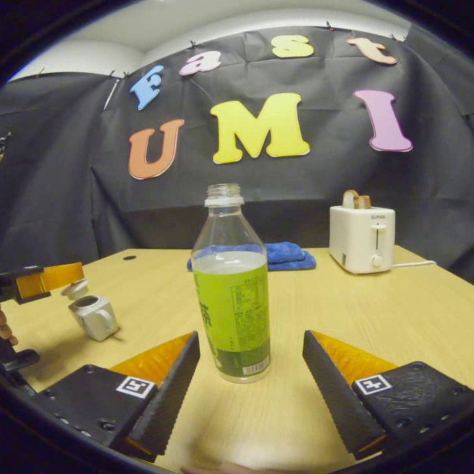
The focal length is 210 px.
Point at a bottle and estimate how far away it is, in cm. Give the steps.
Position in the image: (227, 254)
Opposite edges: (196, 288), (266, 279)
Size in the image = sqrt((266 - 196)**2 + (288 - 279)**2) = 71 px
True size ~ 5.6 cm
Distance from the camera = focal length * true size / size in the image = 210 * 5.6 / 71 = 16.6 cm
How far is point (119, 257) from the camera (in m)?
0.792
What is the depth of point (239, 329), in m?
0.158
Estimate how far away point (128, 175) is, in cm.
92.1
